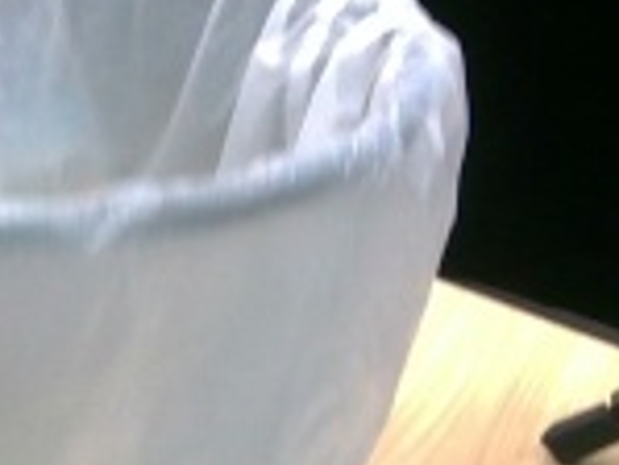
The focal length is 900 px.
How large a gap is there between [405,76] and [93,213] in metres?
0.109

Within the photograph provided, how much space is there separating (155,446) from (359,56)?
14.6cm

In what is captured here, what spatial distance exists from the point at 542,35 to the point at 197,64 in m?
1.029

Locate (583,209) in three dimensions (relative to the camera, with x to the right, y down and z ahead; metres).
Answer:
(0.398, -0.036, 1.374)

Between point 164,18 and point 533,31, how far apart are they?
3.387 feet

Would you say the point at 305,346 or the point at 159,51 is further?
the point at 159,51

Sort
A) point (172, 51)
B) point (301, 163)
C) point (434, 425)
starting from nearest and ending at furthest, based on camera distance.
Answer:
1. point (301, 163)
2. point (172, 51)
3. point (434, 425)

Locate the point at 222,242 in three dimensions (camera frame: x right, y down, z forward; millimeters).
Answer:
(-18, 2, 182)

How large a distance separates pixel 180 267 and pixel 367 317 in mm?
62

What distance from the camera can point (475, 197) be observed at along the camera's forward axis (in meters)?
1.446

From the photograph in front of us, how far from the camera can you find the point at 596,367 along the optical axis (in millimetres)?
596

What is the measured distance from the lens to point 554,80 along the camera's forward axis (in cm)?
131.6

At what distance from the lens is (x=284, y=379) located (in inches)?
8.21

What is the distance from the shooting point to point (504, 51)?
4.371 ft

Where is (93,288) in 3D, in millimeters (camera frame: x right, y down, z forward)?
(-43, 11, 174)

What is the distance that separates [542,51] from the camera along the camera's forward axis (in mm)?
1307

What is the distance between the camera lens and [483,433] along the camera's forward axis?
1.744 feet

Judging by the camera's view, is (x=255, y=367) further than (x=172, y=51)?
No

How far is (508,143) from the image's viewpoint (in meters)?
1.387

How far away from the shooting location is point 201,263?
182mm

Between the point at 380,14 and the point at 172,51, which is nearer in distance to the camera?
the point at 380,14

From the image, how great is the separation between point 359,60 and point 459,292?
385mm

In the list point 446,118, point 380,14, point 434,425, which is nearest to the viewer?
point 446,118
